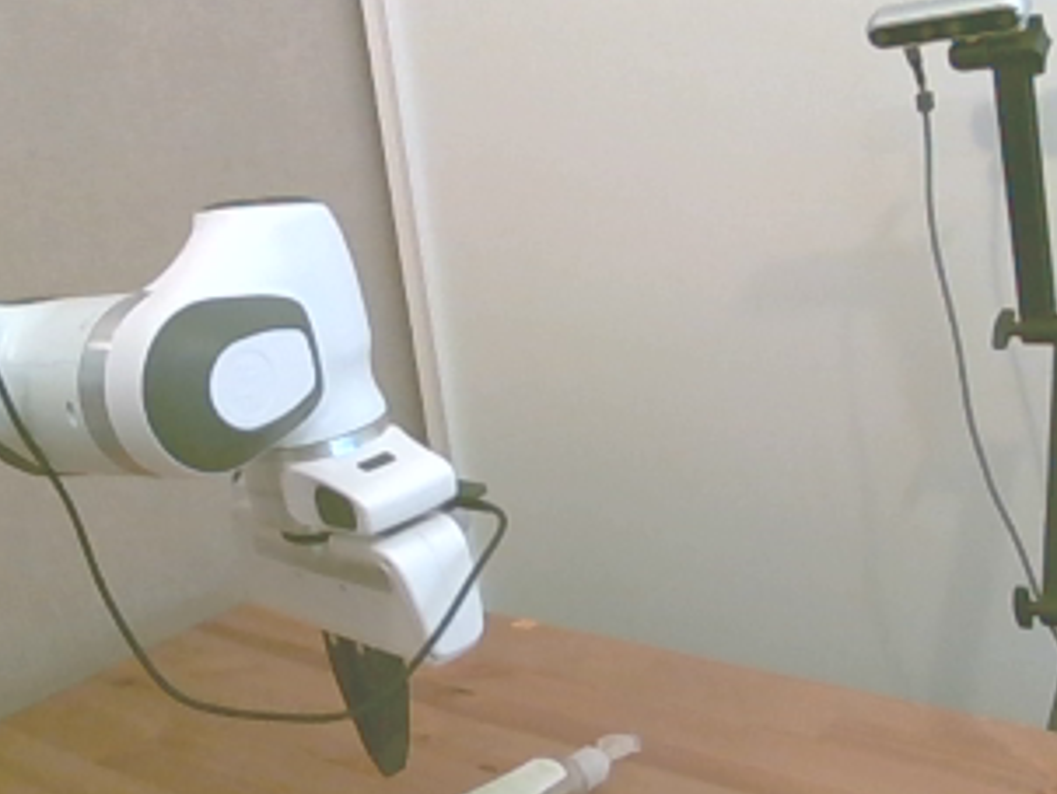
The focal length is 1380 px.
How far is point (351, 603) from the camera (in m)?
0.780
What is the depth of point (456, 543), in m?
0.740
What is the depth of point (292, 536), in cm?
78.0
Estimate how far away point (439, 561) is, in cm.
73.1
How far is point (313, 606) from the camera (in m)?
0.816
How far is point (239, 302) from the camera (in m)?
0.683
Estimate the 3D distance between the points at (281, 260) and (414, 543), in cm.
16.3
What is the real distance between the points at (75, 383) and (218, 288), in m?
0.084
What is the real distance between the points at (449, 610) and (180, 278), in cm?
22.1
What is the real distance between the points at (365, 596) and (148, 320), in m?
0.201
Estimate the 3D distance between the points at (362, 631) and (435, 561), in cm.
8.1
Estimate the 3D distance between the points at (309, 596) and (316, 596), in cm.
0.8
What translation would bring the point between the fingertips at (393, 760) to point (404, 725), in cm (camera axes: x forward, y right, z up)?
-1.1, 0.7, 2.4
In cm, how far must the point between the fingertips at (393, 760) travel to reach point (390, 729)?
3.0
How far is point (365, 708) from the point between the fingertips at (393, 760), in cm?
4.4
